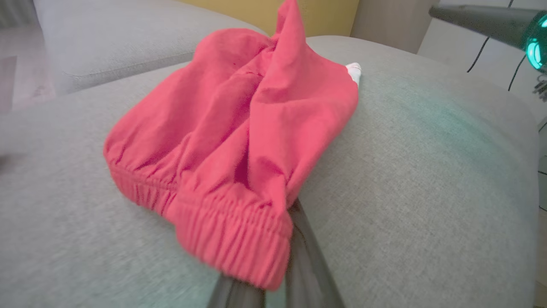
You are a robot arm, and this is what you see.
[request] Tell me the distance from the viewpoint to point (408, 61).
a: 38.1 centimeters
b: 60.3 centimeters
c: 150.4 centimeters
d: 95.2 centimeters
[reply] a
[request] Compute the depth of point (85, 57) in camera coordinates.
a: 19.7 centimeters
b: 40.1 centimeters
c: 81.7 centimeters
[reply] b
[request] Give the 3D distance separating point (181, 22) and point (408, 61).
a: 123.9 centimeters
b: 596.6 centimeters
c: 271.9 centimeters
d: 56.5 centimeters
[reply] d
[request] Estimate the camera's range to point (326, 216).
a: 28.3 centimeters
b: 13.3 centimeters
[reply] b
